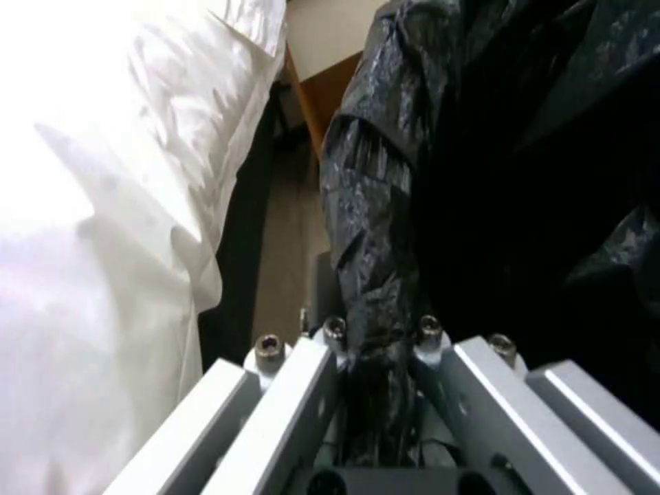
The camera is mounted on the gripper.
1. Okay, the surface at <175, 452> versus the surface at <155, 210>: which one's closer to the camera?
surface at <175, 452>
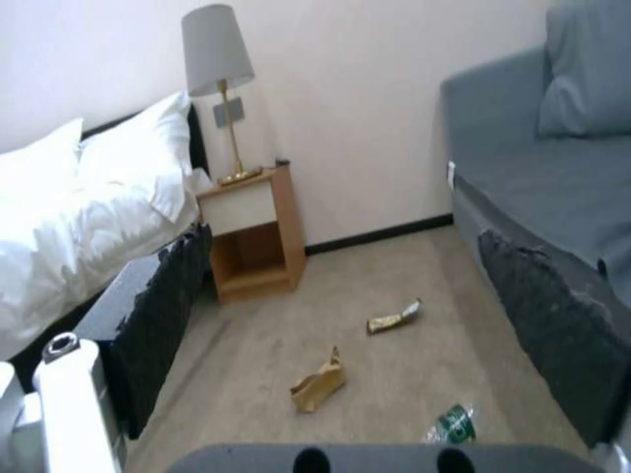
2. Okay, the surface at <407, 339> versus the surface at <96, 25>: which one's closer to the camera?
surface at <407, 339>
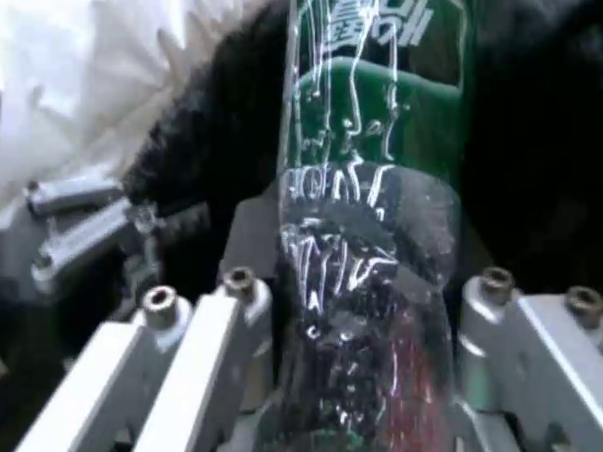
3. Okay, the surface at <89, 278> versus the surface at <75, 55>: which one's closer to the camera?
surface at <89, 278>
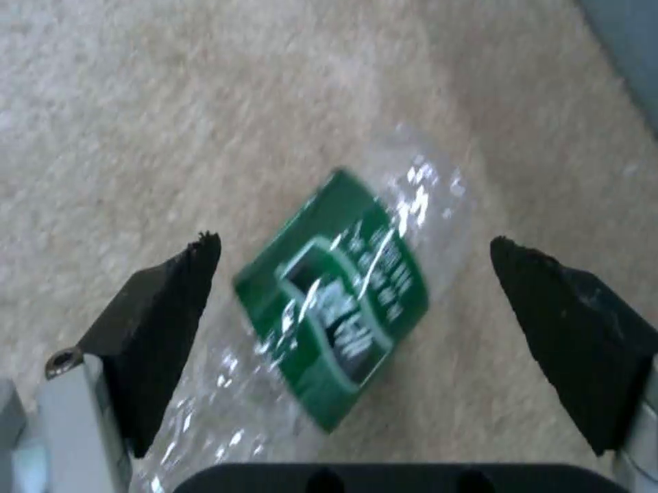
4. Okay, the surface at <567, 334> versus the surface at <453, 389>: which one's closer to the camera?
surface at <567, 334>
